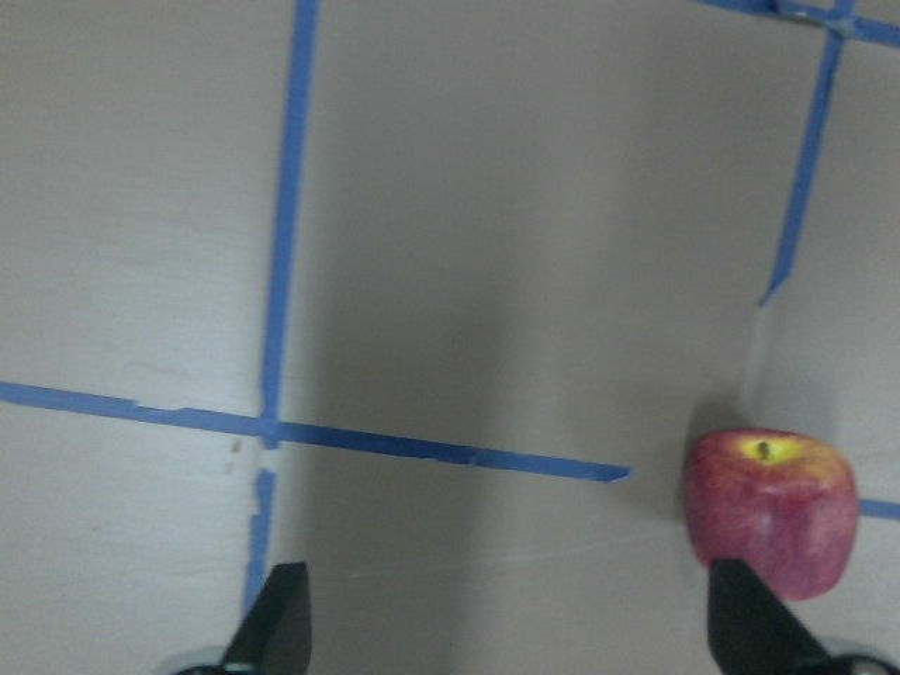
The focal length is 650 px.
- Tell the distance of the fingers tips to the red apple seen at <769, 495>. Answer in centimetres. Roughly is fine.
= 17
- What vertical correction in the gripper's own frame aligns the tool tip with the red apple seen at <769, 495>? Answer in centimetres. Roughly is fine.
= down by 2
